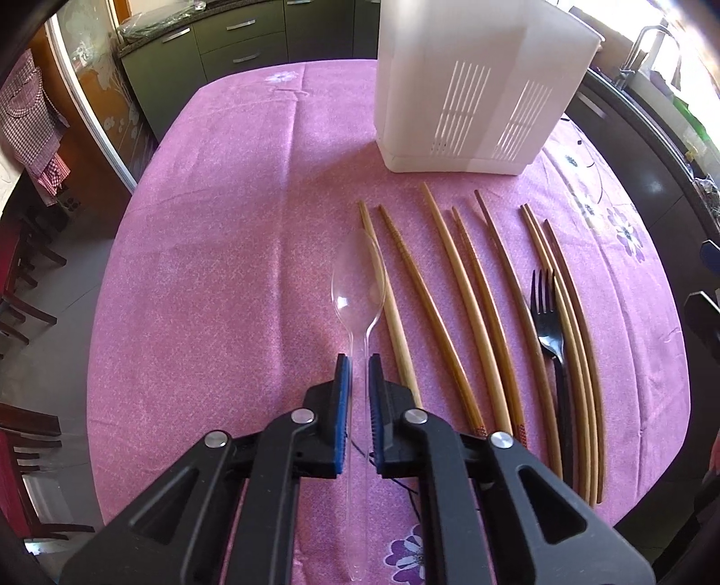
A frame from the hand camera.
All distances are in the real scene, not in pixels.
Q1. How far does the spot at x=248, y=316 sit from the spot at x=312, y=174?
A1. approximately 4.3 inches

Q2. Could you work out the distance between the spot at x=369, y=279 and the spot at x=460, y=161?
A2. approximately 4.7 inches

Q3. How far is the spot at x=273, y=269 from me, looking through this camera?
A3. approximately 6.1 inches

Q4. Along the viewing direction, how far away is the spot at x=312, y=174?
A4. approximately 7.3 inches

Q5. How far into the scene is the spot at x=319, y=298, counting from the camera?
A5. approximately 5.8 inches

Q6. The spot at x=413, y=344 — depth?
A6. approximately 5.5 inches

Q7. Is distance camera to the spot at x=248, y=316 smaller than 3 inches? (Y/N)
A7. N

